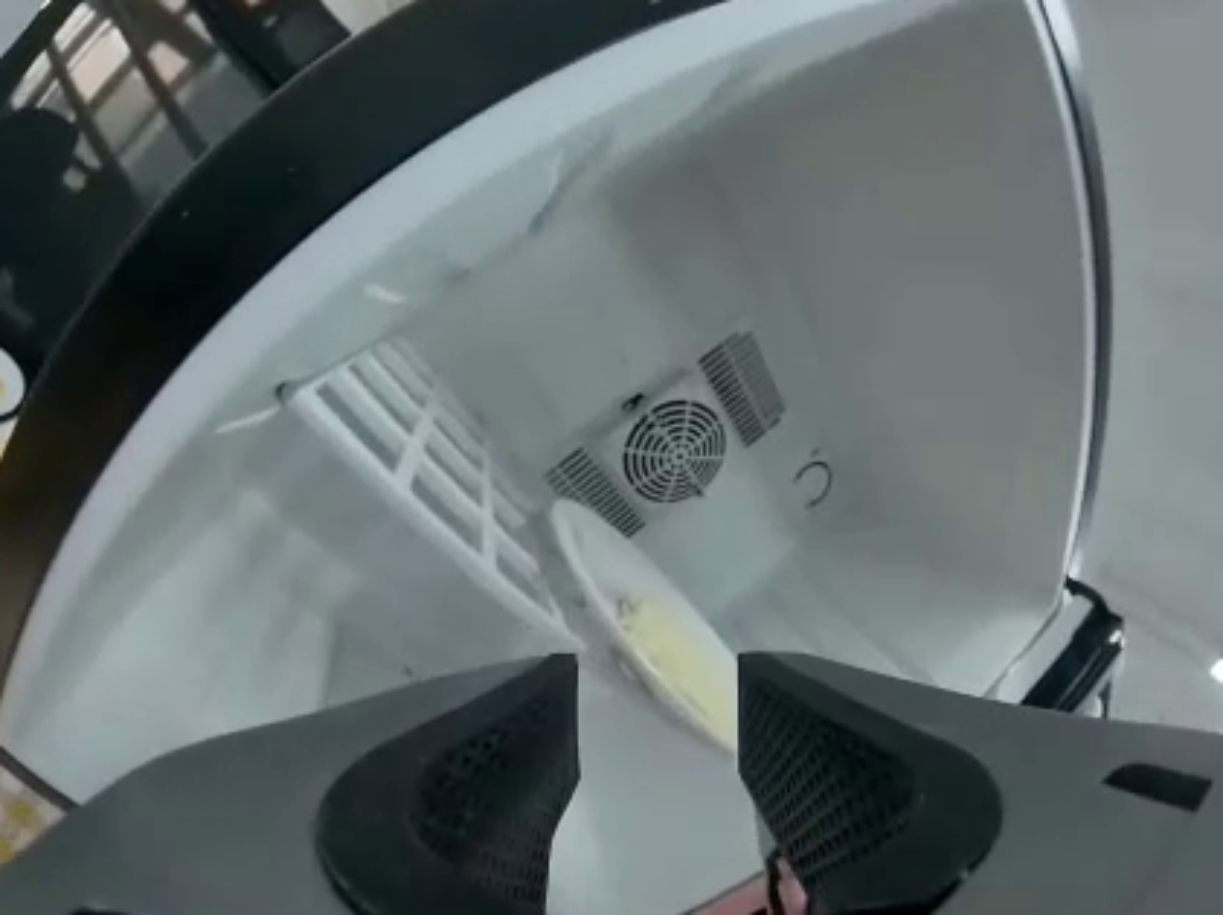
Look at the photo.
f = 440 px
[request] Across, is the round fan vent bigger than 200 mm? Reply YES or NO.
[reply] NO
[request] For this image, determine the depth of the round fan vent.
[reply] The depth at the round fan vent is 320 mm.
